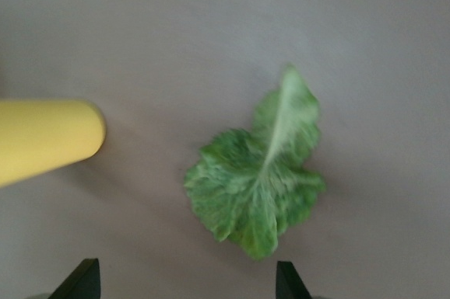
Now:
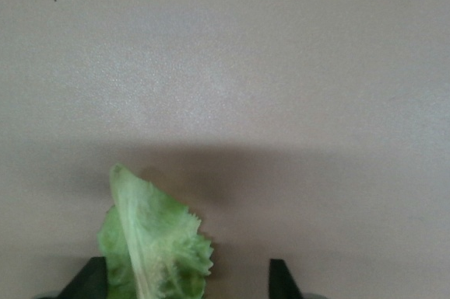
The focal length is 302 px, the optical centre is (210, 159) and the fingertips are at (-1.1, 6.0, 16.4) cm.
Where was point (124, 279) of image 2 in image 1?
[262, 135]
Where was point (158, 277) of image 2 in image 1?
[285, 136]
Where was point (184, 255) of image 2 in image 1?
[303, 131]
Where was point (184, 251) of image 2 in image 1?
[304, 128]
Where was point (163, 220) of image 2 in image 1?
[302, 104]
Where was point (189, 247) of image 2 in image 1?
[307, 127]
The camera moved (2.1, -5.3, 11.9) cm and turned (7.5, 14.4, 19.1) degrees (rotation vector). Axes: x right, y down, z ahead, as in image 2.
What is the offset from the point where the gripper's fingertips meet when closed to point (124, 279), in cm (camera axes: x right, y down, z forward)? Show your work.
In image 1: (262, 135)
Lens distortion: small
Corrected for the turn = (262, 135) rotated by (-7.5, -14.4, -19.1) degrees = (183, 171)
Parallax in y = 171 − 279 = -108 px
Pixels from centre = 171 − 159 = 12 px
Depth = (focal length × move down − pixels from centre × move ahead) / parallax = (302 × (-5.3) − 12 × 11.9) / (-108) = (-1600.6 − 142.8) / (-108) = -1743.4 / (-108) = 16.1 cm
Right of the camera = (x − centre x) × depth / focal length = (124 − 210) × 16.1 / 302 = -4.6 cm
Down from the camera = (y − centre y) × depth / focal length = (279 − 159) × 16.1 / 302 = 6.4 cm
From the fingertips = (right, down, depth) − fingertips = (-4.6, 6.4, 16.1) − (-1.1, 6.0, 16.4) = (-3.5, 0.4, -0.3) cm
Between the fingers? maybe
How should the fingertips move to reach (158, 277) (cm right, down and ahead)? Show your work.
In image 1: (285, 136)
Lens distortion: small
Corrected for the turn = (285, 136) rotated by (-7.5, -14.4, -19.1) degrees = (204, 165)
Parallax in y = 165 − 277 = -112 px
Pixels from centre = 165 − 159 = 6 px
Depth = (focal length × move down − pixels from centre × move ahead) / parallax = (302 × (-5.3) − 6 × 11.9) / (-112) = (-1600.6 − 71.4) / (-112) = -1672 / (-112) = 14.9 cm
Right of the camera = (x − centre x) × depth / focal length = (158 − 210) × 14.9 / 302 = -2.6 cm
Down from the camera = (y − centre y) × depth / focal length = (277 − 159) × 14.9 / 302 = 5.8 cm
From the fingertips = (right, down, depth) − fingertips = (-2.6, 5.8, 14.9) − (-1.1, 6.0, 16.4) = (-1.5, -0.2, -1.5) cm
Between the fingers? yes
